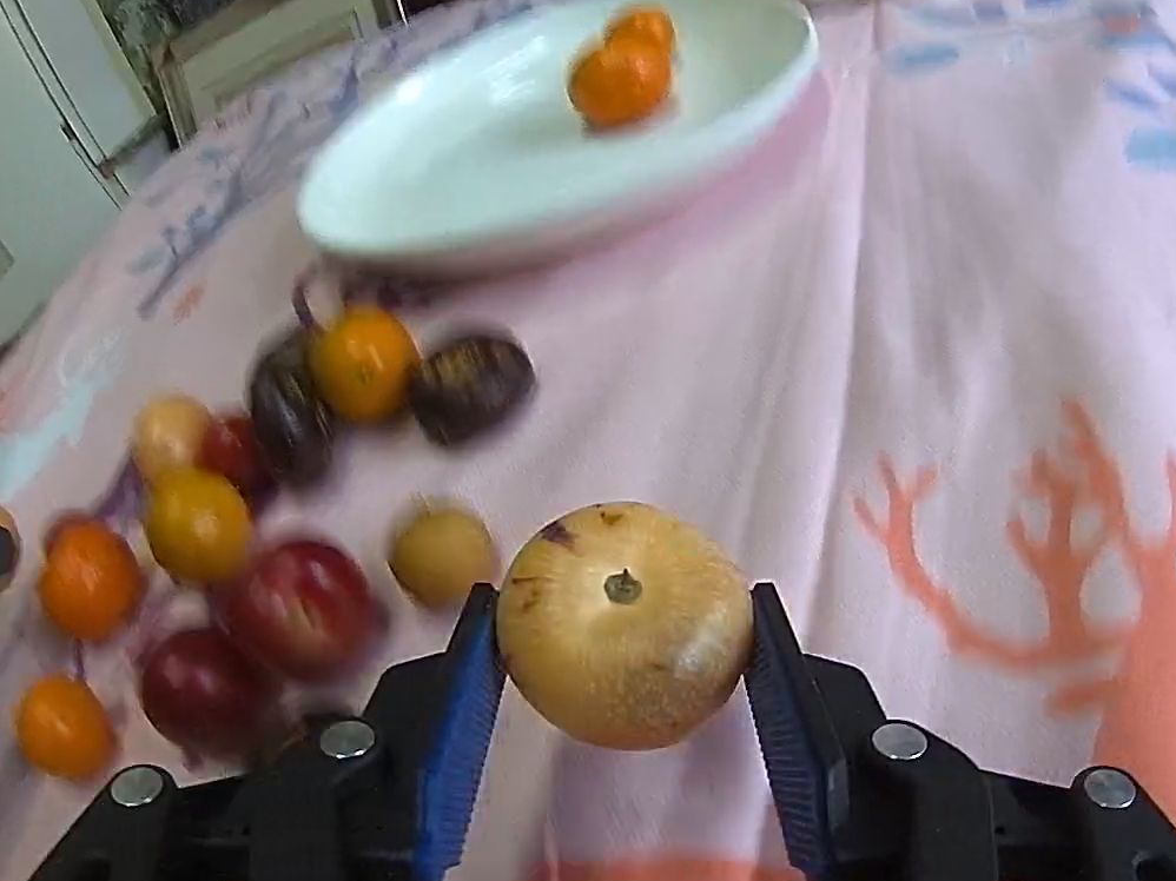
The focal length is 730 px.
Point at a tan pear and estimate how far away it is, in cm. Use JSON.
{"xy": [625, 623], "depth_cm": 10.2}
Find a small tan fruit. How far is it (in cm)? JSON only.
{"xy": [440, 552], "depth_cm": 17.1}
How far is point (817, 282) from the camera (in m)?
0.22
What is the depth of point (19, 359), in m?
0.41
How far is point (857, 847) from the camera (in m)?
0.06
